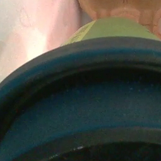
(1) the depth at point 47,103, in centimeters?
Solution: The depth is 6.6 centimeters.
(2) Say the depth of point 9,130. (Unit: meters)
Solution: Approximately 0.069 meters.
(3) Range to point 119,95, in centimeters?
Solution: About 6.0 centimeters from the camera.
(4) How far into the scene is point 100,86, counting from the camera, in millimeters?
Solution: 63 millimeters from the camera.
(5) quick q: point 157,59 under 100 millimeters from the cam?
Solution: yes
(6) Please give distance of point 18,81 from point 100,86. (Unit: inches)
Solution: 0.8 inches
